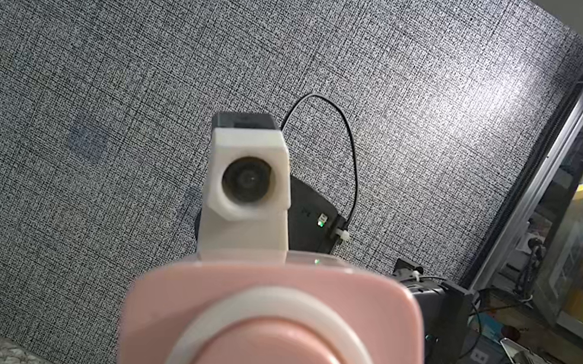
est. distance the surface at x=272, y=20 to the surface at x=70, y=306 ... 594 millimeters
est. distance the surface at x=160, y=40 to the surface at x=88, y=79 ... 139 millimeters
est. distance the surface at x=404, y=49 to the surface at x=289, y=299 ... 744 millimeters
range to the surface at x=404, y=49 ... 747 millimeters
